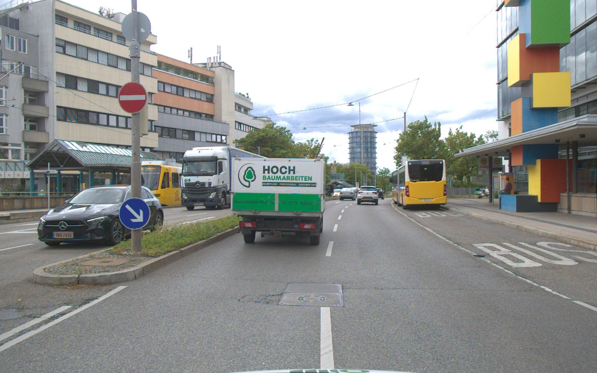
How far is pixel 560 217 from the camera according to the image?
19.8m

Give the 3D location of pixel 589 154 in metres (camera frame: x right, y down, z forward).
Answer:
(16.84, -1.61, 29.58)

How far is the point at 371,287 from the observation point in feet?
25.5

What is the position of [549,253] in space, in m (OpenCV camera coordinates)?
(5.57, 1.51, 11.38)

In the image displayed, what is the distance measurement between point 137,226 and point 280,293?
3881 mm

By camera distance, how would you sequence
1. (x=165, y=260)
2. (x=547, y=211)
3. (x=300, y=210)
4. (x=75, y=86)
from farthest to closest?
(x=75, y=86), (x=547, y=211), (x=300, y=210), (x=165, y=260)

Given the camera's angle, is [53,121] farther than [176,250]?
Yes

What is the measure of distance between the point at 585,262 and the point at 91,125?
6310 cm

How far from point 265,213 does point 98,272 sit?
4248 mm

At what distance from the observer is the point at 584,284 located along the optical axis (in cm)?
798

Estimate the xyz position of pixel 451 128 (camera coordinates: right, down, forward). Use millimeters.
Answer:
(19521, -6903, 66170)

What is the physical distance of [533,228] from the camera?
53.2 ft

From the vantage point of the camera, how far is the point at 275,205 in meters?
11.2

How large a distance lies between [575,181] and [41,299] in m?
22.9

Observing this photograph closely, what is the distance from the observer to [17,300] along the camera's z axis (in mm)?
6586

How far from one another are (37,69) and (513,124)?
5432 cm

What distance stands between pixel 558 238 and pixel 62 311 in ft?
41.6

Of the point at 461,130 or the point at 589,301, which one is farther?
the point at 461,130

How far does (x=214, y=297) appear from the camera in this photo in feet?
22.5

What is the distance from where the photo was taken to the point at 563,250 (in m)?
11.8

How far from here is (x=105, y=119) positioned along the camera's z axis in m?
68.9

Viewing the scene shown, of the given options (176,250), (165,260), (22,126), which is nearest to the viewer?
(165,260)
